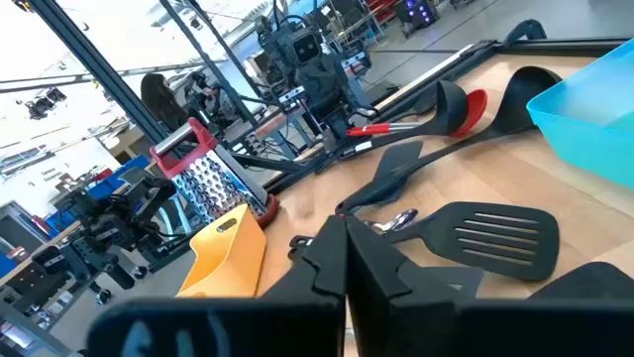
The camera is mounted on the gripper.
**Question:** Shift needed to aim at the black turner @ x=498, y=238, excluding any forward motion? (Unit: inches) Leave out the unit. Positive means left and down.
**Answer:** -6.0, 3.8

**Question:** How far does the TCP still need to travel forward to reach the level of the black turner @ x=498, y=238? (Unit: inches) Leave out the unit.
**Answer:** 5.9

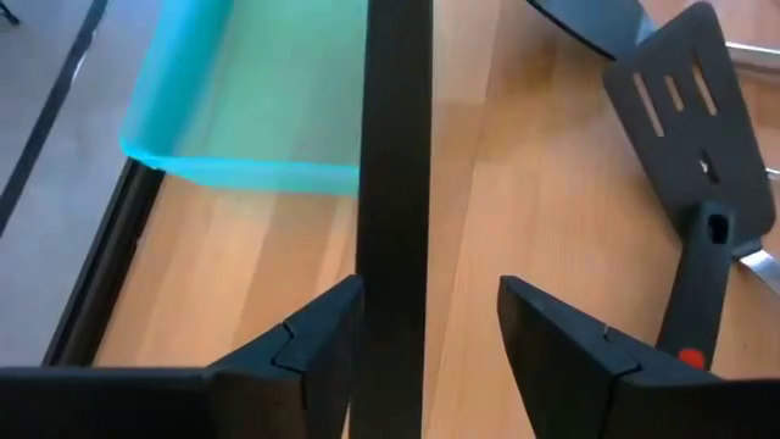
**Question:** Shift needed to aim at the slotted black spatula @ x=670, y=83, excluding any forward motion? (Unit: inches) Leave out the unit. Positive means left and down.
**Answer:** -6.6, -2.1

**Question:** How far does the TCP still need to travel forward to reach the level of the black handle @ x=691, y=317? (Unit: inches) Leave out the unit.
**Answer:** 3.4

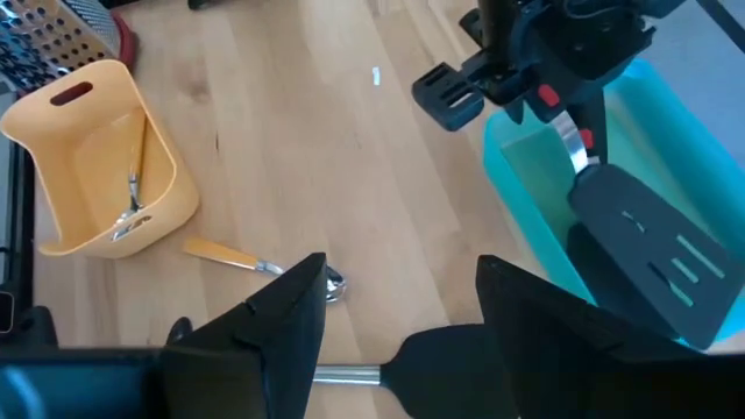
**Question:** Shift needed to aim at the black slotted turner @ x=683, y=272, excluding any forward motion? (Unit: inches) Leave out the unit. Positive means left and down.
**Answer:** -9.3, 3.8

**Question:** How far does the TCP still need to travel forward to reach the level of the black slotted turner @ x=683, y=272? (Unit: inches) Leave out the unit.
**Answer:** 6.3

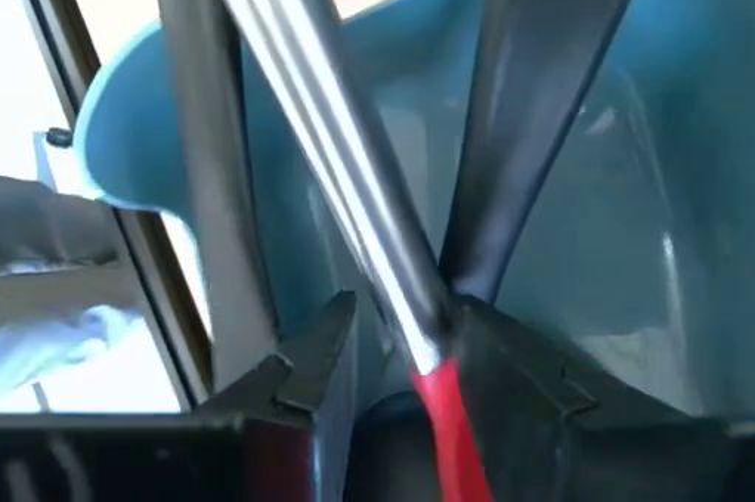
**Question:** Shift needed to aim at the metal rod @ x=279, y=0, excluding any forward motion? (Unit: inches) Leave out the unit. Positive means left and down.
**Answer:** 1.0, -2.5

